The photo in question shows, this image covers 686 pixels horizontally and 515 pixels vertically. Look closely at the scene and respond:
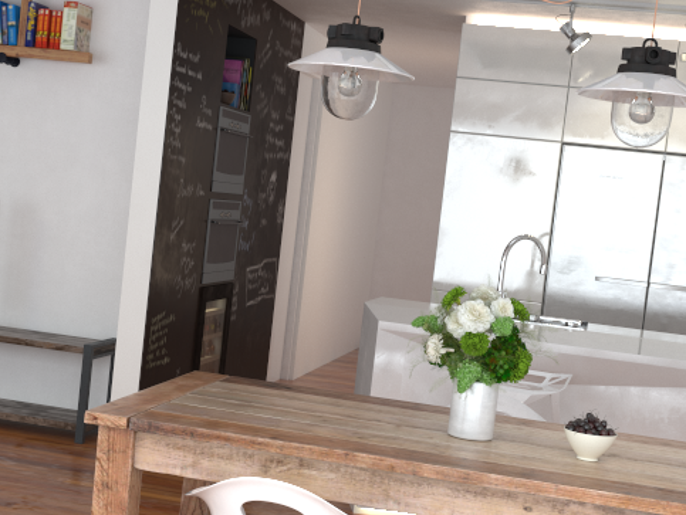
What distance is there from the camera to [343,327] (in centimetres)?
1095

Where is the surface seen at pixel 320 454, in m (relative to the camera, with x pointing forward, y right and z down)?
(3.23, -0.06, 0.51)

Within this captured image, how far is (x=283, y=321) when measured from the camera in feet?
30.1

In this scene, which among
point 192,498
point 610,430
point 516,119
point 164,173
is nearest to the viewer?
point 610,430

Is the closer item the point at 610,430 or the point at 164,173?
the point at 610,430

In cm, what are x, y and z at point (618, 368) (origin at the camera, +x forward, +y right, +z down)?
(524, 114, 46)

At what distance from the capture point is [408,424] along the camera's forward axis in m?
3.71

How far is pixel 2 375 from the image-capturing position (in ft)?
22.3

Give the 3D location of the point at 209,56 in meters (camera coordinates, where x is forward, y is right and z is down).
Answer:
(6.51, -0.69, -1.04)

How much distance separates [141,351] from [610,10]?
301 centimetres

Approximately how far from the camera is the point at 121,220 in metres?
6.63

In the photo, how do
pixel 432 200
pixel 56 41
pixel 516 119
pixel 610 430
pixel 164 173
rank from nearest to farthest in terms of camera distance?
1. pixel 610 430
2. pixel 164 173
3. pixel 56 41
4. pixel 516 119
5. pixel 432 200

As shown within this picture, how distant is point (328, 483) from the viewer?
3.28 m

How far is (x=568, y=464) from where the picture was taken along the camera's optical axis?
11.1ft

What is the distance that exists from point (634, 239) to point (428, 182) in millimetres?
4950

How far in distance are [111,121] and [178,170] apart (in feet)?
2.07

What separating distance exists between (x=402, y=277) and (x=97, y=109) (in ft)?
18.8

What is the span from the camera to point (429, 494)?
3.23 meters

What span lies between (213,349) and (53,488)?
193 cm

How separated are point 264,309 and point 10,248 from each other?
6.51ft

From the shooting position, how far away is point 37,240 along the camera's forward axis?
673cm

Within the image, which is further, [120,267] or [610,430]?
[120,267]

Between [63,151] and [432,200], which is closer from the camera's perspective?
[63,151]
